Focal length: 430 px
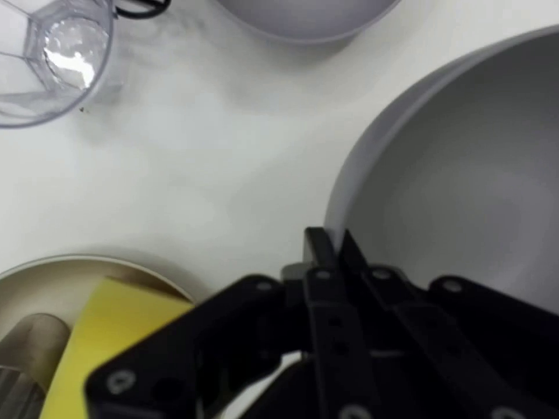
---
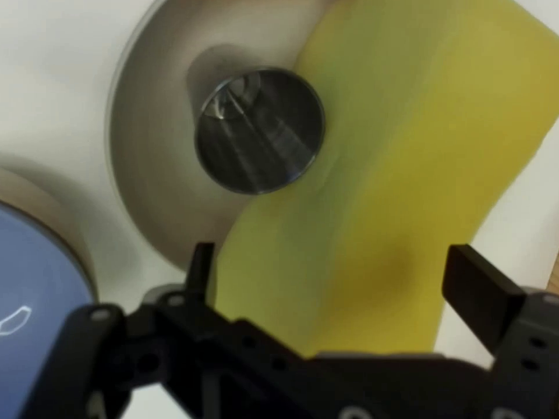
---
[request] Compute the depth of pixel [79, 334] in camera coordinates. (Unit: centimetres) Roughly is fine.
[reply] ~10 centimeters
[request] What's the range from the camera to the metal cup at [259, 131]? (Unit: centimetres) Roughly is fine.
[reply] ~22 centimeters
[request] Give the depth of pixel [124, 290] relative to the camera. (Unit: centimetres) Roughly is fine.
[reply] ~32 centimeters
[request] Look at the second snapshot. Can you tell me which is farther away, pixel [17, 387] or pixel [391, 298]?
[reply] Pixel [17, 387]
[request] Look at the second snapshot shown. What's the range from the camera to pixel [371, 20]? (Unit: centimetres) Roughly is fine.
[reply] ~20 centimeters
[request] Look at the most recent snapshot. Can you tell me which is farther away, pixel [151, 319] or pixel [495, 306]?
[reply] Pixel [495, 306]
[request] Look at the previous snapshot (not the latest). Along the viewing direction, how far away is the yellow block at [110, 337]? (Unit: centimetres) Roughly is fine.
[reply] ~24 centimeters
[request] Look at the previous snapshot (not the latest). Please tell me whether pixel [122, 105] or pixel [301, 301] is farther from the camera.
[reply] Pixel [122, 105]
